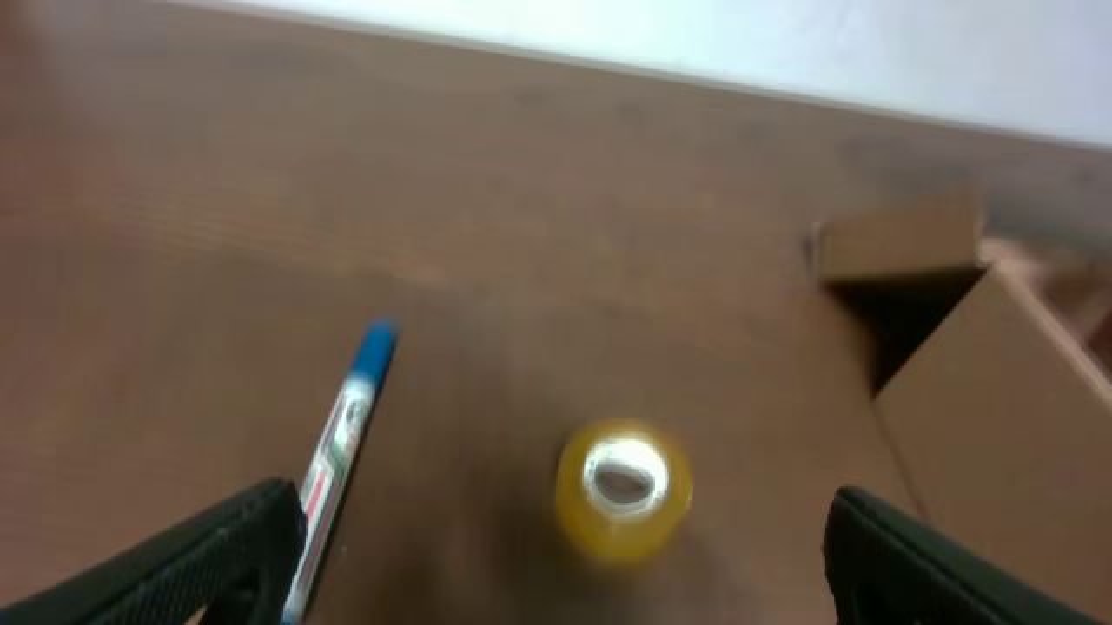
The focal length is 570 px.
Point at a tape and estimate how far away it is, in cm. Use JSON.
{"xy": [622, 474], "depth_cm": 25.5}
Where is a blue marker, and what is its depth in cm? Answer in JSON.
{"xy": [337, 448], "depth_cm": 22.8}
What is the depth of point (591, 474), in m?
0.23
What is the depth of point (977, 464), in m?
0.23
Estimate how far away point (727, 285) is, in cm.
35.6
